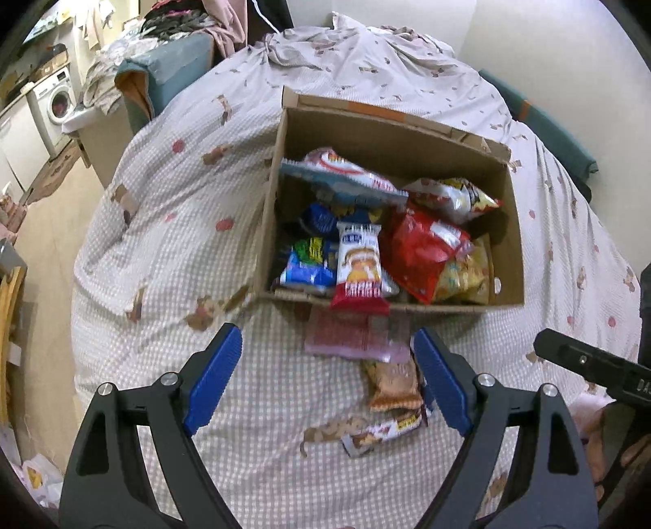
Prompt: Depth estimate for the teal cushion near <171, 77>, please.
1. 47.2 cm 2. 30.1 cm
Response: 2

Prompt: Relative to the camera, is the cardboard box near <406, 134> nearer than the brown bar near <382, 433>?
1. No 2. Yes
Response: 1

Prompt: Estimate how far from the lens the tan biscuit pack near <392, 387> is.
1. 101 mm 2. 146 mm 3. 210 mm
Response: 3

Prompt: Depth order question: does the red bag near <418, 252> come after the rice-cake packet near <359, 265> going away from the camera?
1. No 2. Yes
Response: 2

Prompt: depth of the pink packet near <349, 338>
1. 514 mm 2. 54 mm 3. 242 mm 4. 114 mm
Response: 3

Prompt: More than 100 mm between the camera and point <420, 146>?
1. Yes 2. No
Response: 1

